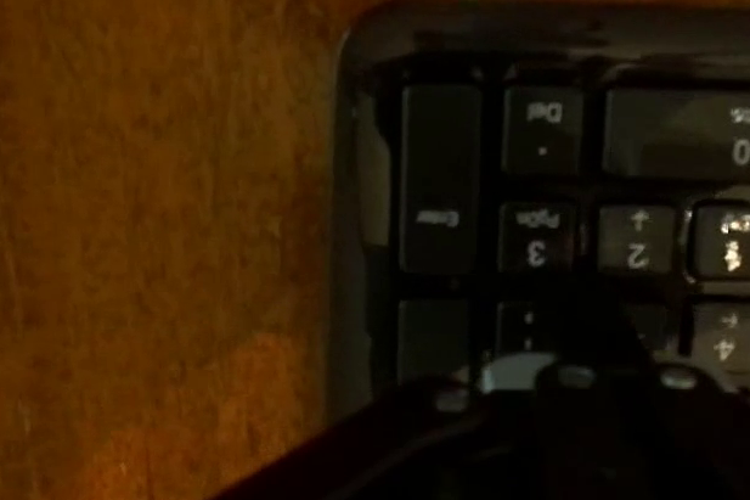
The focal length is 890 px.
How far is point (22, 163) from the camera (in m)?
0.18
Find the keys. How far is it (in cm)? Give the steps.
Pixel: (633, 239)
Edge pixels: (597, 237), (675, 240)
Size in the image = sqrt((675 - 597)^2 + (240 - 237)^2) = 78 px
Actual size: about 1.5 cm
Depth = focal length * actual size / size in the image = 890 * 1.5 / 78 = 17.1 cm
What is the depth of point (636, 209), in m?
0.17
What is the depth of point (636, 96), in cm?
16.4
